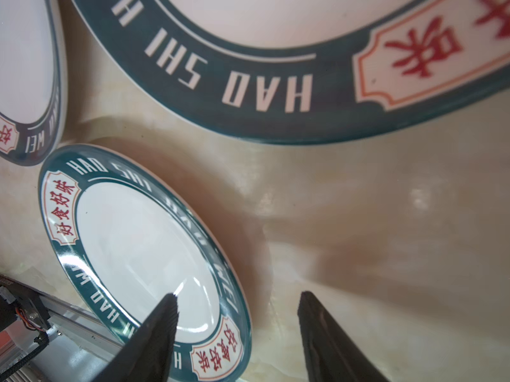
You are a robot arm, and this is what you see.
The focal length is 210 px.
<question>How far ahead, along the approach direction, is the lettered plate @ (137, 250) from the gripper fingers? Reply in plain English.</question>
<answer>Projected onto the approach axis, the distance from the fingertips to the lettered plate @ (137, 250) comes to 0.063 meters.</answer>
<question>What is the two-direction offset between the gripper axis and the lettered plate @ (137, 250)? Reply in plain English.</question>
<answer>The in-plane displacement from the gripper axis to the lettered plate @ (137, 250) amounts to 0.074 meters left and 0.028 meters down.</answer>
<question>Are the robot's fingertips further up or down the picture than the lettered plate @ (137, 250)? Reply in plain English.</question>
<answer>The robot's fingertips are further down in the picture.</answer>
